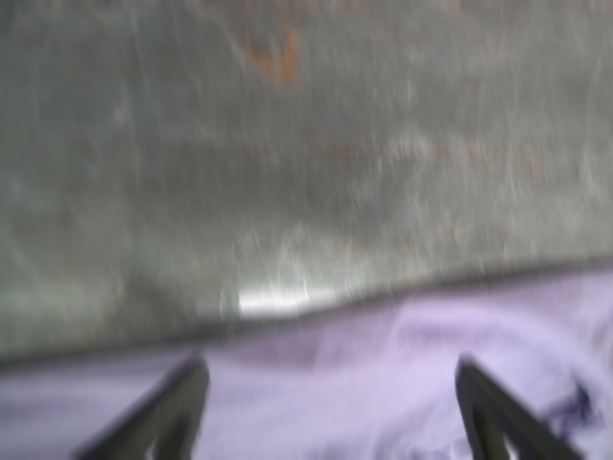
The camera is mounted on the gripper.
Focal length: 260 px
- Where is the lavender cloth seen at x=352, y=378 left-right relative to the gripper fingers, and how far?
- Right 0.013 m.
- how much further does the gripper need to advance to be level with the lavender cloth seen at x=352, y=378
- 0.025 m.
